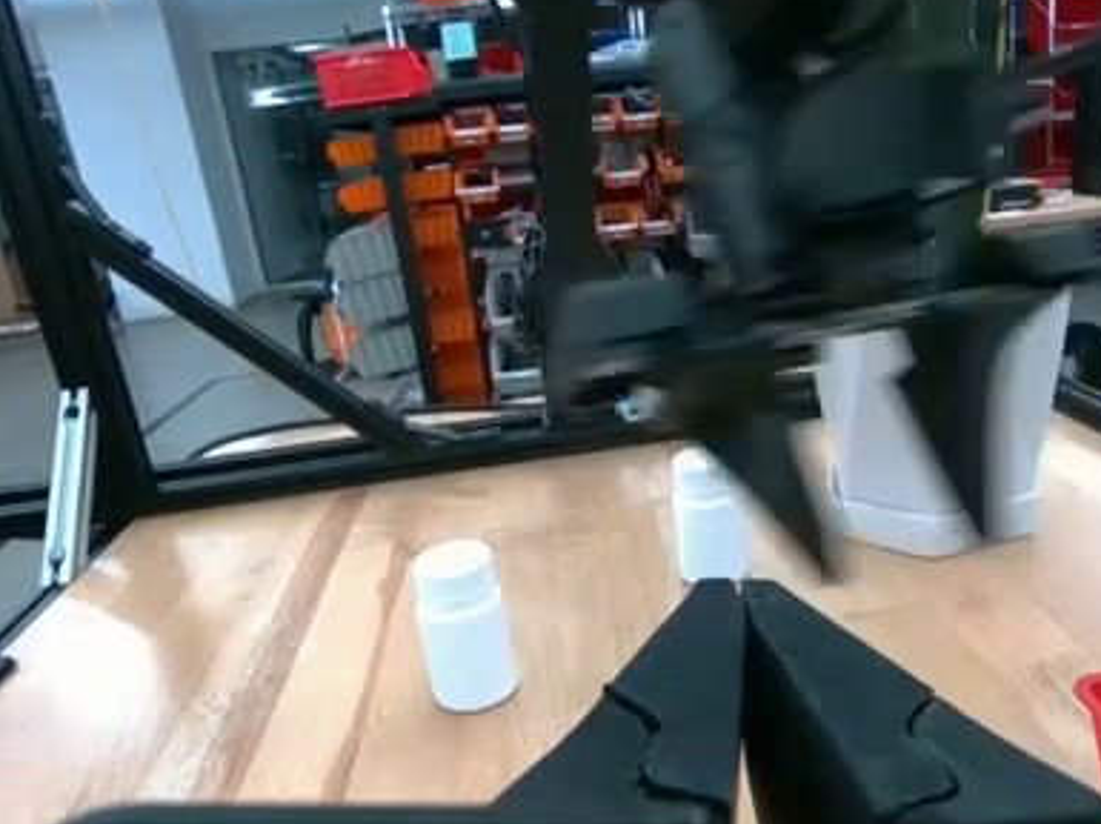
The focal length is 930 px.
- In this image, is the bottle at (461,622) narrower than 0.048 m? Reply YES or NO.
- YES
